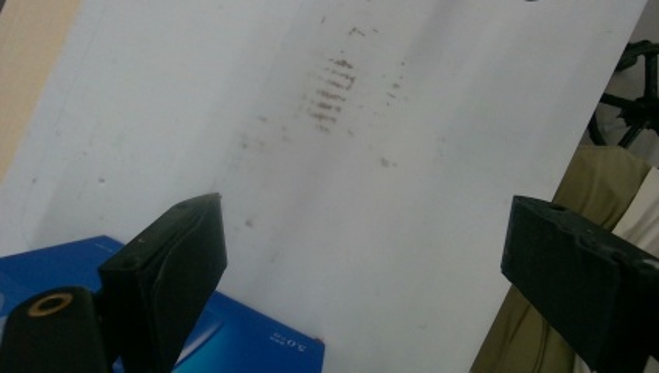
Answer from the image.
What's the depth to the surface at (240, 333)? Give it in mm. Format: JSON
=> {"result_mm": 281}
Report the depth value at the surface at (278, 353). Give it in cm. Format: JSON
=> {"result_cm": 28.0}
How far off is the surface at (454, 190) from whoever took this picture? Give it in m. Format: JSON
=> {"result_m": 0.329}
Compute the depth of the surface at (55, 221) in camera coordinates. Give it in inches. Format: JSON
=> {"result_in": 13.3}
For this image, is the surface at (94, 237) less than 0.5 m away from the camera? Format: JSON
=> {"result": true}
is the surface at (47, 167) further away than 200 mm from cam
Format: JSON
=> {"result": true}
